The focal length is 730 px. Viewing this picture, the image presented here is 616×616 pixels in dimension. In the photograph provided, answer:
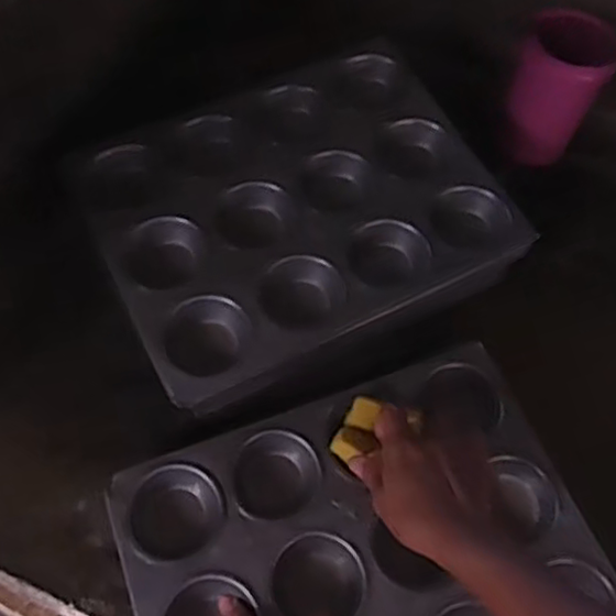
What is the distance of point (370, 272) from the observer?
0.617 m

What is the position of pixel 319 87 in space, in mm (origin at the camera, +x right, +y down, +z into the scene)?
(11, -209, 683)

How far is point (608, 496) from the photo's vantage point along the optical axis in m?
0.718

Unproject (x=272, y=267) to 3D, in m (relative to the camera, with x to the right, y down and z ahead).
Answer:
(-0.029, -0.033, 0.593)

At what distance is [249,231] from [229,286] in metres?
0.058

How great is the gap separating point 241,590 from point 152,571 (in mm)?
66

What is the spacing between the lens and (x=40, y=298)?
2.083ft

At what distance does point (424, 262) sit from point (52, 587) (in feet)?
1.274

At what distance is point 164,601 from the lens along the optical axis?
522 millimetres

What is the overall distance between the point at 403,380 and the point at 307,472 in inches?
4.57

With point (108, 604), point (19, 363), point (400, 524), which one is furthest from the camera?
point (19, 363)

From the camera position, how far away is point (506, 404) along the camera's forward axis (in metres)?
0.614

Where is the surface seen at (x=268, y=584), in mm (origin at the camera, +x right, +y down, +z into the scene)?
(-28, 198, 530)

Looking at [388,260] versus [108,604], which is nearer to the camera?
[108,604]

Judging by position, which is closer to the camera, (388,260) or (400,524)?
(400,524)

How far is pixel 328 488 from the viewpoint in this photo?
22.59 inches

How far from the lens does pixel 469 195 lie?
645 mm

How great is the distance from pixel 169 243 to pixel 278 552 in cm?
26.2

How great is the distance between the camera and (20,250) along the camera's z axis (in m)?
0.634

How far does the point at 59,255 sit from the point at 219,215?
0.153m

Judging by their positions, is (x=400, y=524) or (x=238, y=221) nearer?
(x=400, y=524)

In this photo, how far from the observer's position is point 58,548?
57.5cm

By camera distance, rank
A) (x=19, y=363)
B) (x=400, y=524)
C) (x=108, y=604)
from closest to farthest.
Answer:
(x=400, y=524)
(x=108, y=604)
(x=19, y=363)
